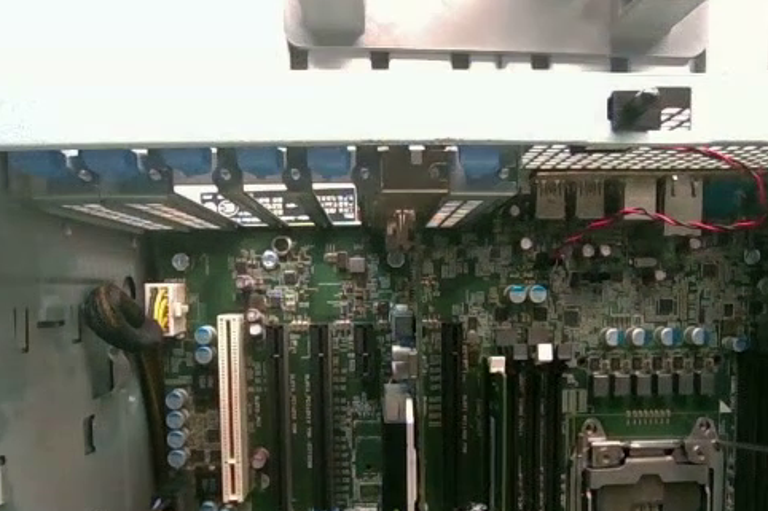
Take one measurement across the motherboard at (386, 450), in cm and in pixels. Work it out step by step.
Actual size ≈ 27.1 cm
Opposite edges: (181, 473), (740, 413)
Apparent size = √((740 - 181)² + (473 - 413)²) = 562 px
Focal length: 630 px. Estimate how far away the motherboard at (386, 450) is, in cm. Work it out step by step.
Distance from the camera = focal length · actual size / apparent size = 630 · 27.1 / 562 = 30.4 cm
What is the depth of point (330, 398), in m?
0.296
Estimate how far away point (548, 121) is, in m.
0.144
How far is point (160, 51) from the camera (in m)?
0.300
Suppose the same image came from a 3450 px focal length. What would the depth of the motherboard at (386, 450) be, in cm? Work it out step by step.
Distance from the camera = focal length · actual size / apparent size = 3450 · 27.1 / 562 = 166.4 cm
